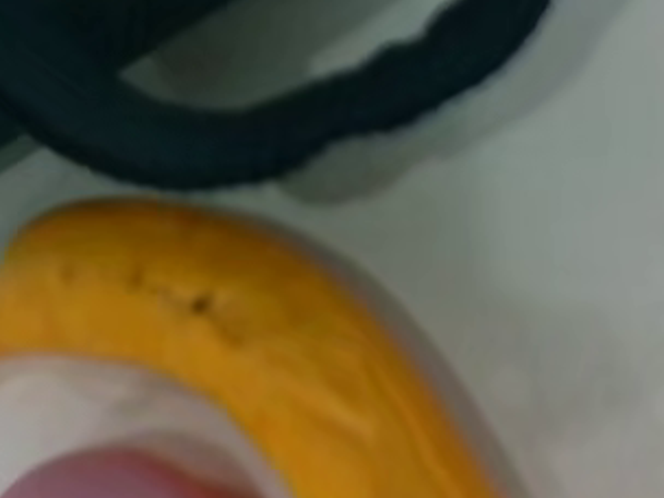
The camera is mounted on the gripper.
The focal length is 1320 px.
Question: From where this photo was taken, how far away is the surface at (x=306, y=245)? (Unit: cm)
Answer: 30 cm.

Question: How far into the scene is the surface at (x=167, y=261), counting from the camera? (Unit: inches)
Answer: 10 in.

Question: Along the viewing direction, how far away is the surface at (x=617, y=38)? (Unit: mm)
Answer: 306 mm.

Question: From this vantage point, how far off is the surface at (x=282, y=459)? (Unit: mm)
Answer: 246 mm.

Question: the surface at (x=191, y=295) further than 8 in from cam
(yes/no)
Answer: Yes.

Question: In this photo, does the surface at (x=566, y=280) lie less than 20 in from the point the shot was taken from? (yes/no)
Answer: Yes.

